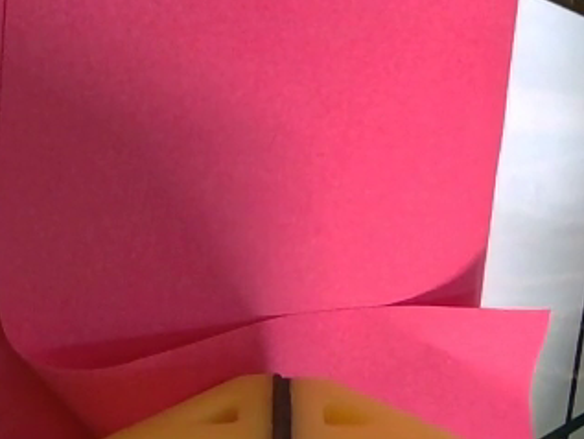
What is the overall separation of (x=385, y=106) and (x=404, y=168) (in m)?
0.01

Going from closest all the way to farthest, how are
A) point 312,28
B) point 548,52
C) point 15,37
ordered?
1. point 15,37
2. point 312,28
3. point 548,52

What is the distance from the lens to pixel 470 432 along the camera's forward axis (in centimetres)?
13.3

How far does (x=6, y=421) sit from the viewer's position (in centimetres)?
7.3

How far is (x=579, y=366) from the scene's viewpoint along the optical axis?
0.19m

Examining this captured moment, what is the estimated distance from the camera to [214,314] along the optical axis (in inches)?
3.56

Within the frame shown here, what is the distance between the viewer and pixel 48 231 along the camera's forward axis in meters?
0.07

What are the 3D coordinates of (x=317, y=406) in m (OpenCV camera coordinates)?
(0.003, 0.021, 0.084)

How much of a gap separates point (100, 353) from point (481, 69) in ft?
0.27

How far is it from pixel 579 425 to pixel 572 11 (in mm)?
108

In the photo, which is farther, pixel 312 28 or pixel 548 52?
pixel 548 52

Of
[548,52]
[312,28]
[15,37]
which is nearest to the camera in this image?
[15,37]

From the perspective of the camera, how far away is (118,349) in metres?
0.08

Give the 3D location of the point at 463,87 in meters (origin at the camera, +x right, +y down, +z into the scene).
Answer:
(0.029, -0.022, 0.121)

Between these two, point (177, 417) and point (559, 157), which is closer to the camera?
point (177, 417)

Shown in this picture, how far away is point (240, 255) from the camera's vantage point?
0.09 m

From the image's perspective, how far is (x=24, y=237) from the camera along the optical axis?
0.228ft

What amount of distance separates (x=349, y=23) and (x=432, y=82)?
0.02 metres

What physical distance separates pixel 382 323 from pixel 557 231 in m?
0.07

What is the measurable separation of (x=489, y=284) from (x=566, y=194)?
3.5 cm

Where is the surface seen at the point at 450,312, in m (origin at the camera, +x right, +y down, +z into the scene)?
(0.026, 0.015, 0.124)

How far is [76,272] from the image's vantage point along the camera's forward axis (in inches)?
2.94

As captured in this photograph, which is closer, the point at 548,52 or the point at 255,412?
the point at 255,412
